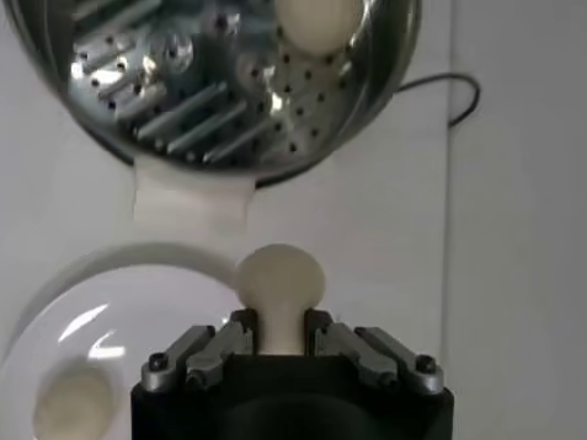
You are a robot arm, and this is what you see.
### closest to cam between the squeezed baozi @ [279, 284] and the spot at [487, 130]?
squeezed baozi @ [279, 284]

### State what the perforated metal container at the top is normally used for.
It is normally used for steaming or draining food.

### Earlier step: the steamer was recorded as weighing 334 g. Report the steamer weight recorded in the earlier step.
The recorded steamer weight was 334 g.

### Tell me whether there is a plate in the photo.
Yes, there is.

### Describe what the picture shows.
A gripper holds a pale, soft-looking bun-like item above a white surface, with a white plate holding a similar item at the lower left and a perforated metal steamer holding another at the top.

